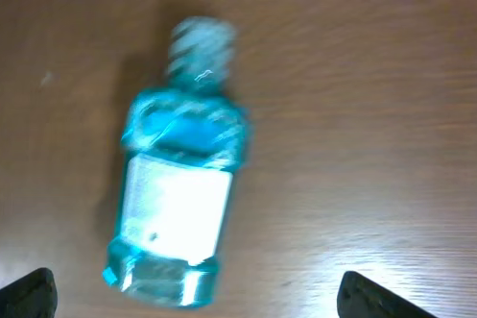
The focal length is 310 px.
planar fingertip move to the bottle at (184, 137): left 0.007 meters, up 0.015 meters
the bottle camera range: 0.179 meters
